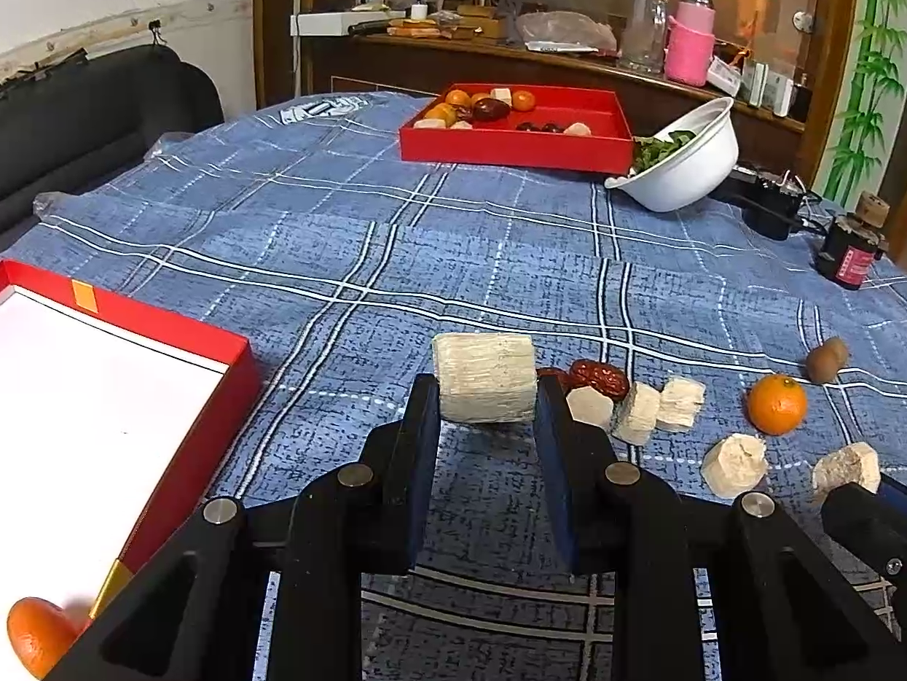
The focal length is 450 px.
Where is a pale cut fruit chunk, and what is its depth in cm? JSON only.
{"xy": [485, 378], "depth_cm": 11.4}
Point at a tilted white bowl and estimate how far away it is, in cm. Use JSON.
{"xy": [690, 160], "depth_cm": 32.5}
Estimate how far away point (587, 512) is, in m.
0.072
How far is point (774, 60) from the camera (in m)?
0.679
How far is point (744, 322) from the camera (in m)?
0.268
